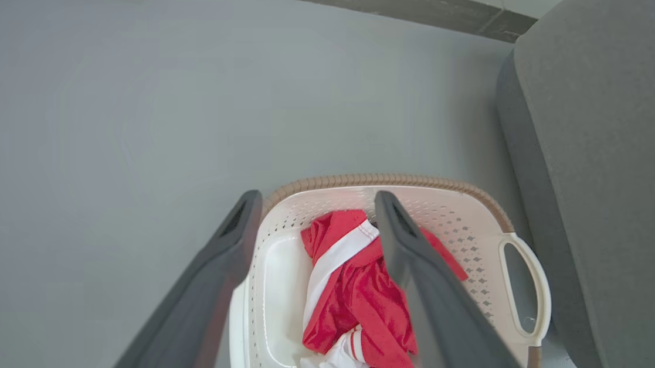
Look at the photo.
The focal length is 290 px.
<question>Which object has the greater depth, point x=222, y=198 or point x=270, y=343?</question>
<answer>point x=222, y=198</answer>
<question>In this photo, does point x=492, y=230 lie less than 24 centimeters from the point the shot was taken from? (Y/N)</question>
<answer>N</answer>
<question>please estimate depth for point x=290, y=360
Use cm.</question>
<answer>29.9</answer>
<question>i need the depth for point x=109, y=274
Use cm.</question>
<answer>28.7</answer>
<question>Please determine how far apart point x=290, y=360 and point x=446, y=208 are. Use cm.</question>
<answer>23.5</answer>
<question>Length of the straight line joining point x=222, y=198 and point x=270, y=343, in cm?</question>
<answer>17.5</answer>
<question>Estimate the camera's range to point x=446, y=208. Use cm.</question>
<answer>32.4</answer>
